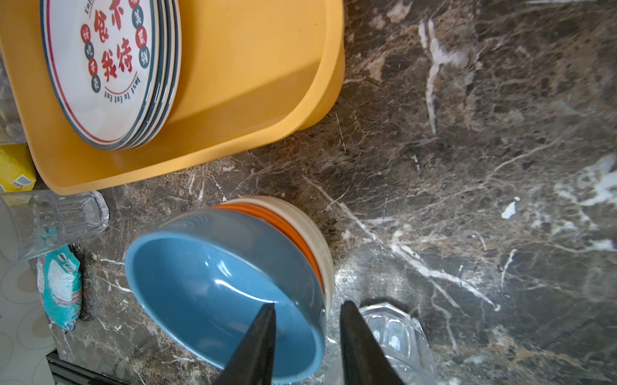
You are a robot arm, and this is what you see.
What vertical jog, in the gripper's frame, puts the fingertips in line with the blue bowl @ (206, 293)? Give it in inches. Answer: 1.8 in down
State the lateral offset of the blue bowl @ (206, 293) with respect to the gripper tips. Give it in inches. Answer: 2.9 in left
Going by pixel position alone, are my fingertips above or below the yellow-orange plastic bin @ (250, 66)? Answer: below
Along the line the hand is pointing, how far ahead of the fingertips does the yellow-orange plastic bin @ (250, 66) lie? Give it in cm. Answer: 16.0 cm
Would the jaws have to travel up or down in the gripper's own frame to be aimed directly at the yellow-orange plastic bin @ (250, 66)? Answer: up
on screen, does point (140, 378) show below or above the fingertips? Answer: below
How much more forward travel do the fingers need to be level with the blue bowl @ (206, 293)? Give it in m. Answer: 0.049 m
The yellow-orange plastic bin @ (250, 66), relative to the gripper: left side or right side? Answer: left
